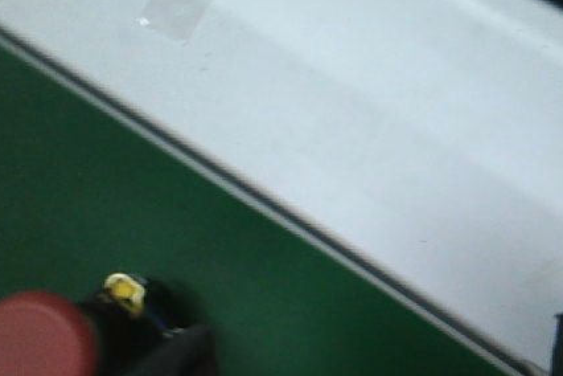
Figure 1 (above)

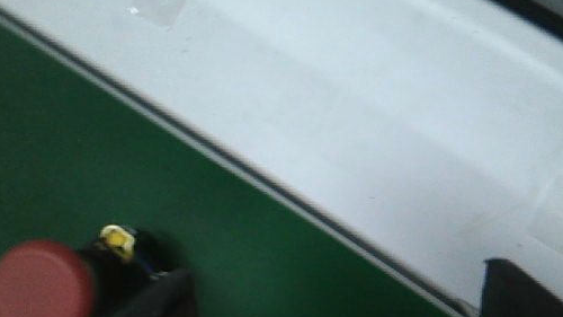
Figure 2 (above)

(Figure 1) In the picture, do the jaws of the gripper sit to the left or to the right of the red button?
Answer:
Right
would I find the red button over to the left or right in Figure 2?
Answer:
Left
